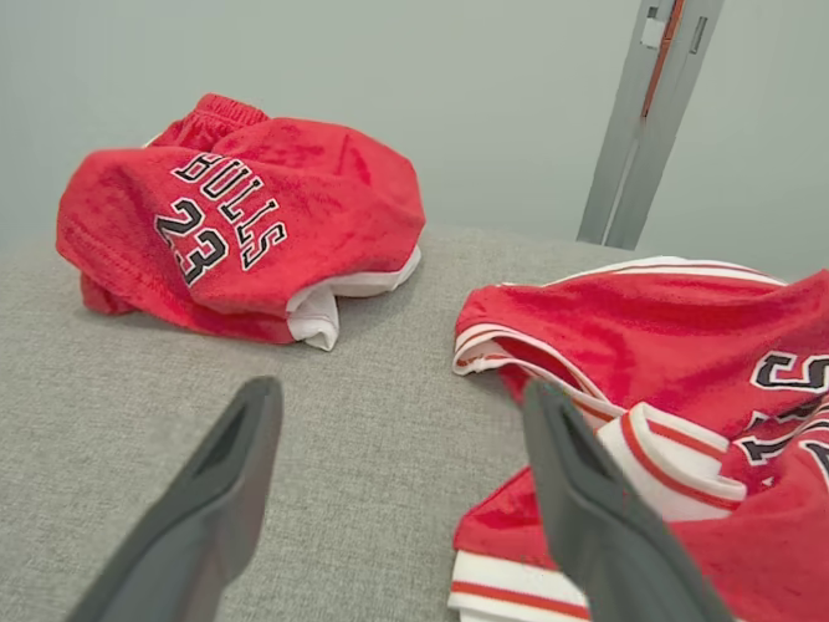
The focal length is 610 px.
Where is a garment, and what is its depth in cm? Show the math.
Position in the image: (238, 222)
Endpoints: (67, 186), (419, 255)
Span in pixels = √((419 - 67)² + (255 - 186)²) = 359 px
True span ≈ 17.4 cm
Distance from the camera = focal length · true span / span in pixels = 610 · 17.4 / 359 = 29.6 cm
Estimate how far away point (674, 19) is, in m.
0.617
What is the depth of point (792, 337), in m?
0.270
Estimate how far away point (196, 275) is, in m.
0.286
